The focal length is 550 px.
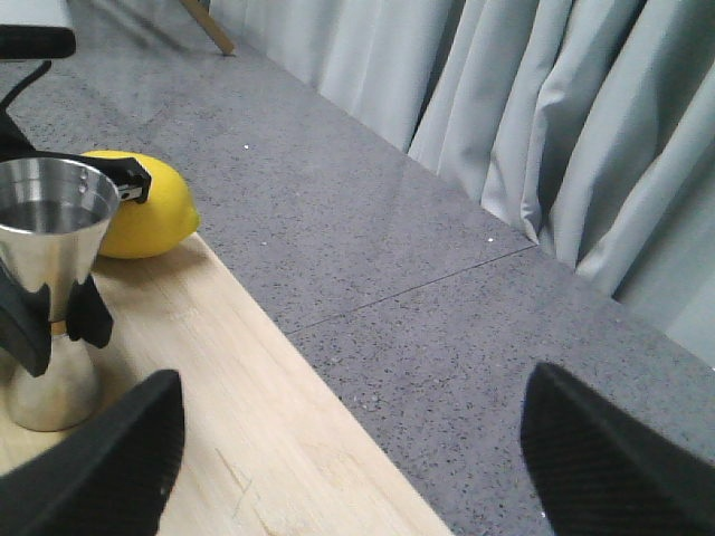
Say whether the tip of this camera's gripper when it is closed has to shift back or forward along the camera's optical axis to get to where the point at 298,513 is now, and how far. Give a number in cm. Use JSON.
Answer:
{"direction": "forward", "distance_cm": 12.7}

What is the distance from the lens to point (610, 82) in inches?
18.25

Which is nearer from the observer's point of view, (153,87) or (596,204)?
(596,204)

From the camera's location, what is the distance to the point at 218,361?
30.3 centimetres

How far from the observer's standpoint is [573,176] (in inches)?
19.93

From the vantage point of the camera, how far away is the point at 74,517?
2.58 inches

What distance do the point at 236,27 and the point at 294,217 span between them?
1.728ft

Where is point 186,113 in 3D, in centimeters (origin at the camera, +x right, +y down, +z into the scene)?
(-19.1, -15.5, 59.8)

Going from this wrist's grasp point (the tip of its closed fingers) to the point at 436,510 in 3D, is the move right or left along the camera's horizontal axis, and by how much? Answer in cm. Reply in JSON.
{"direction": "right", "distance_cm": 3.8}

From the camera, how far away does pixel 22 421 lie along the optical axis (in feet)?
0.78

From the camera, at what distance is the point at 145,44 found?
0.74 m

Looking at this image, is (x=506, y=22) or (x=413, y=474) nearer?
(x=413, y=474)

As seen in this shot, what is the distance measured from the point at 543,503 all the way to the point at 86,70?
67.0cm

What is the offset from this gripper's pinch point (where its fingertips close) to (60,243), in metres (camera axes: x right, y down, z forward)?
(-0.105, -0.036, 0.074)

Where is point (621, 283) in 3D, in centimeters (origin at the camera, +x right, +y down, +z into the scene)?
(24.7, 2.5, 52.4)

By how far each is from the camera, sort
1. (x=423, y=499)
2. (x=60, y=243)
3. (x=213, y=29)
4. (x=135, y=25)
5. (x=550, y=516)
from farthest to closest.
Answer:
(x=135, y=25)
(x=213, y=29)
(x=423, y=499)
(x=60, y=243)
(x=550, y=516)

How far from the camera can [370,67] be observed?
26.96 inches

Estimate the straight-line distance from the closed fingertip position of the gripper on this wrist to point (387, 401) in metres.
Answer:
0.23

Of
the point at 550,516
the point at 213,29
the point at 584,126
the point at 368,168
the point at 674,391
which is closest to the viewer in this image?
the point at 550,516

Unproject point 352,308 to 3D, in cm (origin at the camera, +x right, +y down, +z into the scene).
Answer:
(-0.7, 3.8, 39.9)

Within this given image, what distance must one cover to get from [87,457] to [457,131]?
561mm

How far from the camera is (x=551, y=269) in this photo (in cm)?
52.6

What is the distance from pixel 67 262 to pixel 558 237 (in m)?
0.46

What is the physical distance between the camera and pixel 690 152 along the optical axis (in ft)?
1.44

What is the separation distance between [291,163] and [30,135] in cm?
23.1

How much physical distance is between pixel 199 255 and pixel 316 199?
0.553 feet
